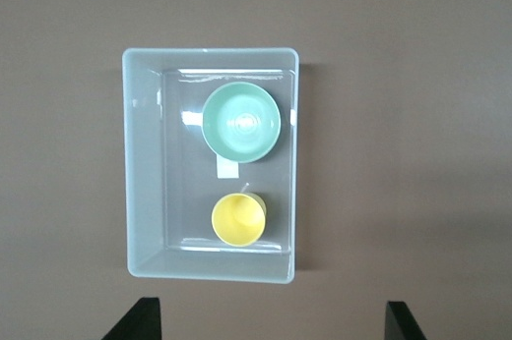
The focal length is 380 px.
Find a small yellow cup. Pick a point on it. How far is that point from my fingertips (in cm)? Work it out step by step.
Where the fingertips would meet: at (274, 322), depth ≈ 16.4 cm
Small yellow cup: at (239, 213), depth ≈ 58.7 cm
Ahead = object depth - fingertip depth = 58.7 - 16.4 = 42.3 cm
Right of the fingertips ≈ -8.0 cm
Down from the fingertips ≈ -0.8 cm
Total distance = √(ahead² + right² + down²) = √(42.3² + (-8.0)² + (-0.8)²) = 43.1 cm
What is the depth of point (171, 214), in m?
0.635
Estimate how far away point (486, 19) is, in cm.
57.4
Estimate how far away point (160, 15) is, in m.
0.605
